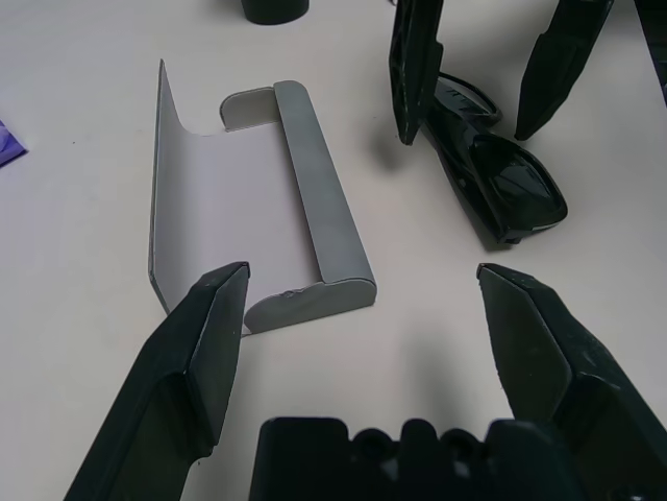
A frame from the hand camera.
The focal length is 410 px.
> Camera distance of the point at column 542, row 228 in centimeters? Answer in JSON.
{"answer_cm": 19.0}
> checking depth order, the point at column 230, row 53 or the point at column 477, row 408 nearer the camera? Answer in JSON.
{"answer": "point at column 477, row 408"}
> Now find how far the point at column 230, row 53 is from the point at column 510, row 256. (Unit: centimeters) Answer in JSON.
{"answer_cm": 27.5}
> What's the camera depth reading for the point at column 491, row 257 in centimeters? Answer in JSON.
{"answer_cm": 19.1}
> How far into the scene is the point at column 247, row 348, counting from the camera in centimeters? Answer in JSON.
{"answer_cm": 17.6}
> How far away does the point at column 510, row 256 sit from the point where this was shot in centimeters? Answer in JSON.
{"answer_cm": 19.1}
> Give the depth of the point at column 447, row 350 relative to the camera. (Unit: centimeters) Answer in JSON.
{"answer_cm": 16.6}
